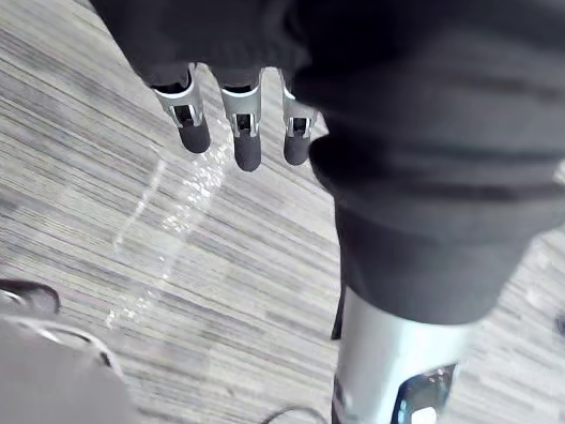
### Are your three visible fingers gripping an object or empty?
Empty, not gripping anything.

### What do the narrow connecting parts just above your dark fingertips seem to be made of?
They seem to be made of silvery metal.

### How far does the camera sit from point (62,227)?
0.440 metres

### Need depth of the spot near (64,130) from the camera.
0.440 metres

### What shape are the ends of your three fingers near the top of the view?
The ends of the fingers are rounded.

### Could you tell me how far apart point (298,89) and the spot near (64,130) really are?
0.479 metres

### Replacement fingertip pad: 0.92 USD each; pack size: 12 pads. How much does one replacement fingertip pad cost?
One replacement fingertip pad costs 0.92 USD.

